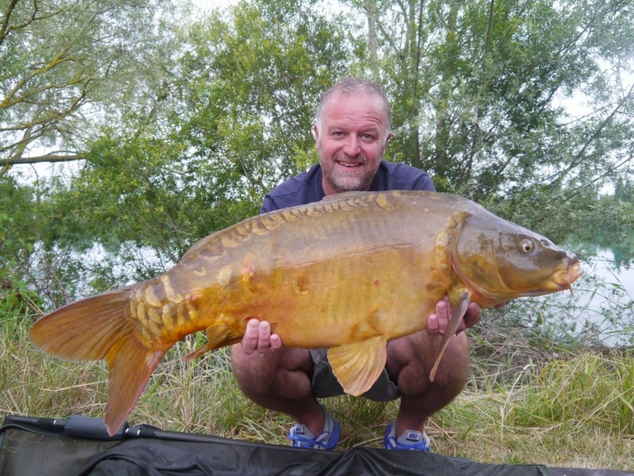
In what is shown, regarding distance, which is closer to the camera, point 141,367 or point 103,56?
point 141,367

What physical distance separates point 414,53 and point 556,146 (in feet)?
3.69

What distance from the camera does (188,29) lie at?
194 inches

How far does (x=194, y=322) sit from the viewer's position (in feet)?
4.15

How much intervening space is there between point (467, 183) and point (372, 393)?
1.95m

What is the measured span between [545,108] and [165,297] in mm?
3000

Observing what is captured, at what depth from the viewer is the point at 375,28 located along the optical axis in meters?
4.23

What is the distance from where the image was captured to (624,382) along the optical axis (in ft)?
6.94

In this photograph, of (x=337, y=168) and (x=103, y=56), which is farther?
(x=103, y=56)

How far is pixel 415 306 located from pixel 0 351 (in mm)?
1889

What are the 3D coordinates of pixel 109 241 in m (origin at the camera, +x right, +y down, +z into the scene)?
(-1.53, 0.03, 4.12)

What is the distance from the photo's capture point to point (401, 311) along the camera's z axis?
1281 millimetres

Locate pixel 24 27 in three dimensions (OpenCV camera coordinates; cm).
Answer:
(-242, -174, 463)

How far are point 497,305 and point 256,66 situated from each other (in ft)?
10.1

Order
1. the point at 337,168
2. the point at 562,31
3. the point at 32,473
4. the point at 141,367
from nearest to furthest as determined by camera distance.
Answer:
the point at 141,367, the point at 32,473, the point at 337,168, the point at 562,31

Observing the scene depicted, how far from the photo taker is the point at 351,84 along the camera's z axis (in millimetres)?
1950

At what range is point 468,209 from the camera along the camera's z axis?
133 cm

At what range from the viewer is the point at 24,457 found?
5.22 ft

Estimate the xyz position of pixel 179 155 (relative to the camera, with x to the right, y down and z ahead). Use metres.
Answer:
(-0.96, -0.58, 3.92)

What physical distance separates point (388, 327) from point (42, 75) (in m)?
5.00

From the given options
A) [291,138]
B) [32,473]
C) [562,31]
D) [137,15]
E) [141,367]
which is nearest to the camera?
[141,367]

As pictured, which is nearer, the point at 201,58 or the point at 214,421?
the point at 214,421

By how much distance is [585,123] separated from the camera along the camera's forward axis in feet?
11.2
